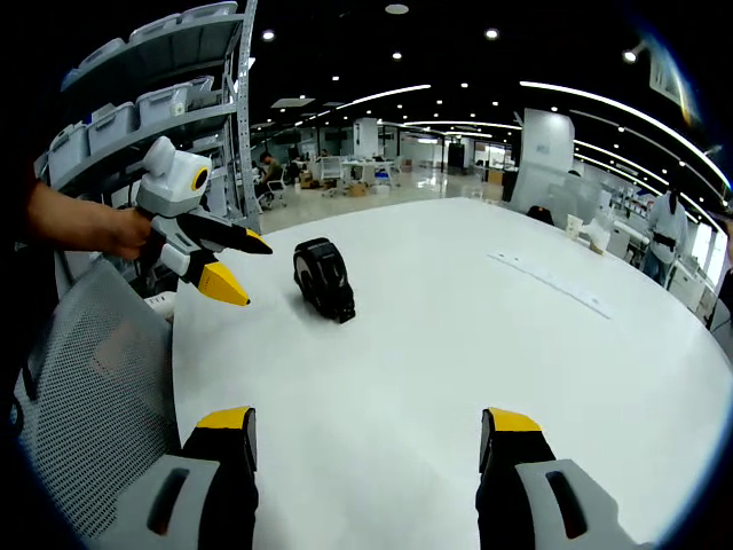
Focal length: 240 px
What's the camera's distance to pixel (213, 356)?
239 millimetres
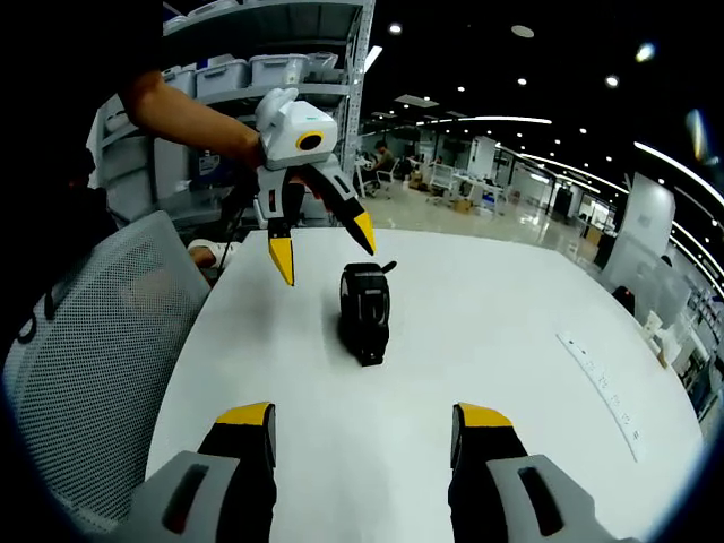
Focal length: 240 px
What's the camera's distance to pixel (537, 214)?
4240 millimetres
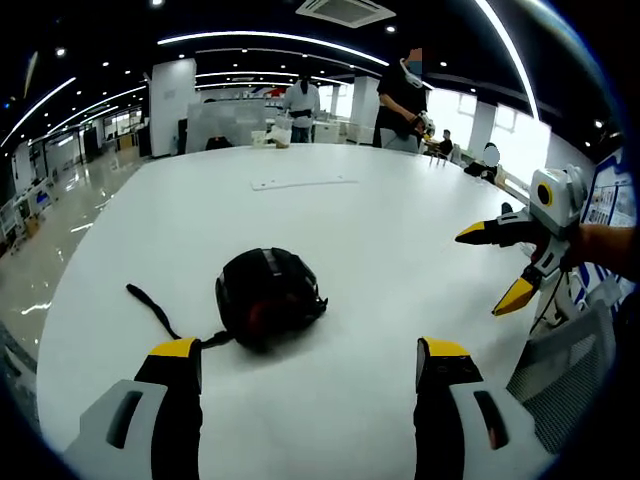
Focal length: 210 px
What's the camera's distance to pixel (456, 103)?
3842 millimetres
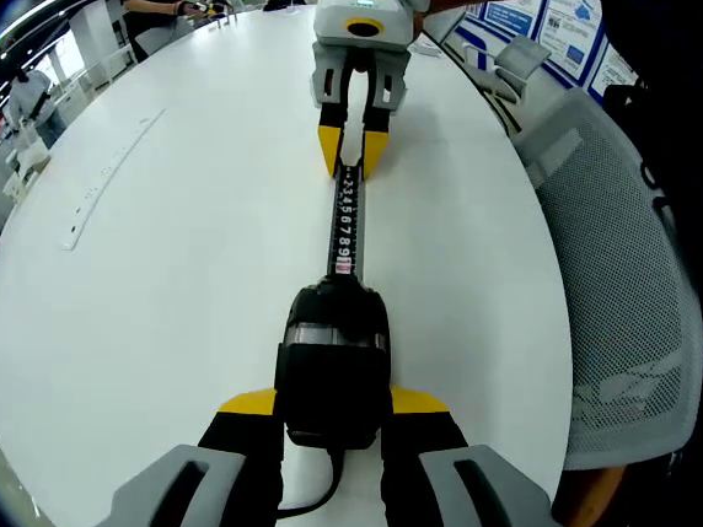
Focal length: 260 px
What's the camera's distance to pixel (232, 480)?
44 millimetres
